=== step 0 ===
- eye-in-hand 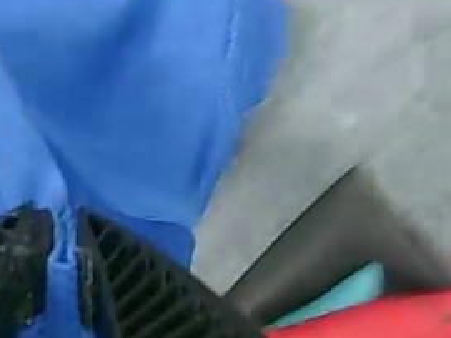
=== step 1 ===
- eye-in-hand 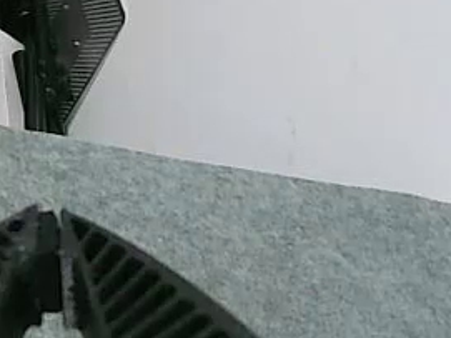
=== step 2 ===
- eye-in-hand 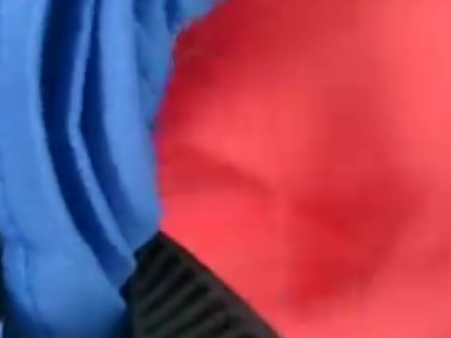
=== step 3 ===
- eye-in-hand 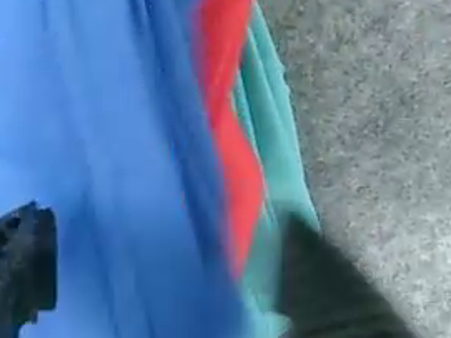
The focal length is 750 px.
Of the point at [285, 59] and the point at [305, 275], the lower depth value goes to the point at [305, 275].
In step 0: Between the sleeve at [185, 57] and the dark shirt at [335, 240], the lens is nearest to the sleeve.
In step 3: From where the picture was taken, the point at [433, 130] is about 234 millimetres away.
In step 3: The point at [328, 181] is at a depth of 236 millimetres.
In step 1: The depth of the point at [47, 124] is 1028 millimetres.
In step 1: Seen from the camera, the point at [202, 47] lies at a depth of 829 millimetres.
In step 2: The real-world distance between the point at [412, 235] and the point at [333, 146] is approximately 28 millimetres.
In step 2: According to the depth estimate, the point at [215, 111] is 184 millimetres from the camera.
